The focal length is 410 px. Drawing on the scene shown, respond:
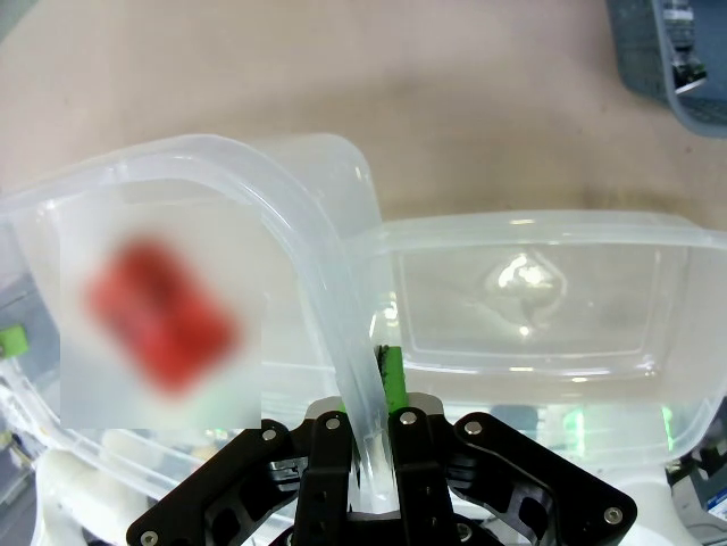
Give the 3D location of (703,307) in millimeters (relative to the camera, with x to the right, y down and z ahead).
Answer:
(316, 24, 290)

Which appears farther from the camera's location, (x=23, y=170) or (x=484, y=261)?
(x=23, y=170)

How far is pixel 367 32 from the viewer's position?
282mm

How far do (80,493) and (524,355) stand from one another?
2.297 ft

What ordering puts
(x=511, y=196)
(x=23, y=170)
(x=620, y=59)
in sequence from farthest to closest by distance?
(x=23, y=170) > (x=511, y=196) > (x=620, y=59)

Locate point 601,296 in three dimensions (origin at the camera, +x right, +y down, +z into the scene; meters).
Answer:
(0.209, 0.013, 0.322)

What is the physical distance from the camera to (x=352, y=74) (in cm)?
30.2

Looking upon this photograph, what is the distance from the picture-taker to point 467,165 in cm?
31.1

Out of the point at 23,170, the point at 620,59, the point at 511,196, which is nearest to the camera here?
the point at 620,59

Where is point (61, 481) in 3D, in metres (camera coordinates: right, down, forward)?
(-0.523, 0.345, 0.514)

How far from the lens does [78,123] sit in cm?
41.1

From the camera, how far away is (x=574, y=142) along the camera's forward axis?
0.27 meters

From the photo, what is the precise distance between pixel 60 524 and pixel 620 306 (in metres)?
0.88

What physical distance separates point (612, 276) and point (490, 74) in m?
0.20

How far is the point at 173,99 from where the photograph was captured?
14.12 inches

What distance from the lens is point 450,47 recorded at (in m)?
0.27

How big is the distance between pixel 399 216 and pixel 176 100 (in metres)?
0.25

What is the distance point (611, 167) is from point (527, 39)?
117mm

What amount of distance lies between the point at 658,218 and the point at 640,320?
9.7cm

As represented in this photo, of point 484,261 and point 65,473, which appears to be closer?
point 484,261

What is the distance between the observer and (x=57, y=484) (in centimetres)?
51.2

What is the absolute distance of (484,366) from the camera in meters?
0.39
